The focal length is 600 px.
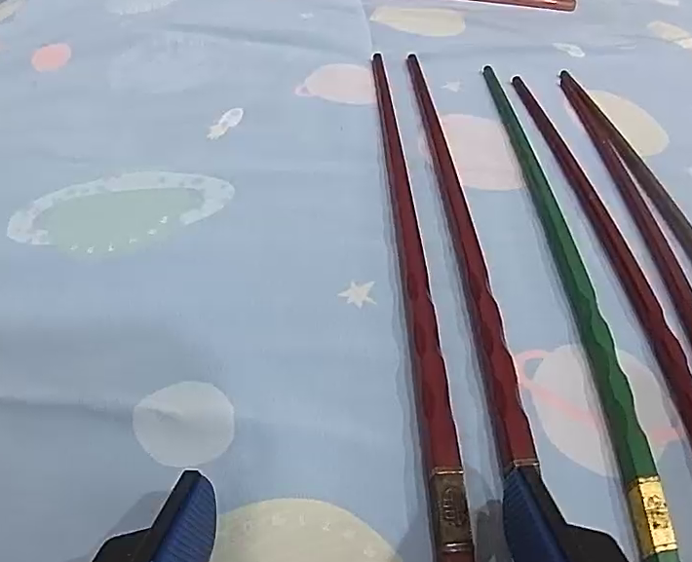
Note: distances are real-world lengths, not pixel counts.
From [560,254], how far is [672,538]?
0.095 m

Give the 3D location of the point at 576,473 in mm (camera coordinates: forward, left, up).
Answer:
(132, -56, -46)

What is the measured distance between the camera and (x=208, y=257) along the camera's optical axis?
6.75 inches

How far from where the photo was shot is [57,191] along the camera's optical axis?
0.188 metres

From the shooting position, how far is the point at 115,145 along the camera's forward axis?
0.676 ft

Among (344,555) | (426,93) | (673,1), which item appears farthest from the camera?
(673,1)

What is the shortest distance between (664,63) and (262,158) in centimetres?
26.0

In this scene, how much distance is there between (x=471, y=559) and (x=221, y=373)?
0.242 ft

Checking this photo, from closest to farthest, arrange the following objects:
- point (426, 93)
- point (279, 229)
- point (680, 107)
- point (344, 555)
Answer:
point (344, 555), point (279, 229), point (426, 93), point (680, 107)

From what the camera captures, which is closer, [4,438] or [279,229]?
[4,438]

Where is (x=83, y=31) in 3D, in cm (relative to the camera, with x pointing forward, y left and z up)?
(27.6, 13.8, 13.3)

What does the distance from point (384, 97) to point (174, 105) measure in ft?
0.277

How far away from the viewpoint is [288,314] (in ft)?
0.523

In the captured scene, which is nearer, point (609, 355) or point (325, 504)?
point (325, 504)

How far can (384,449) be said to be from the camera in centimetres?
13.4

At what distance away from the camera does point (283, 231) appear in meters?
0.181

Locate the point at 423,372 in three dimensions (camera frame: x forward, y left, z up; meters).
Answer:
(0.147, -0.019, -0.023)

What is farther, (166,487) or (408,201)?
(408,201)

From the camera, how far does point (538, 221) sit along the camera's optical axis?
0.194 m

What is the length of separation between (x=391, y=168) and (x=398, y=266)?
4.6cm

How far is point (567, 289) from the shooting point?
17.3 cm

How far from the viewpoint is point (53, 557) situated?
0.108 metres

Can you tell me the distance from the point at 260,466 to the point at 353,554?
0.029 meters
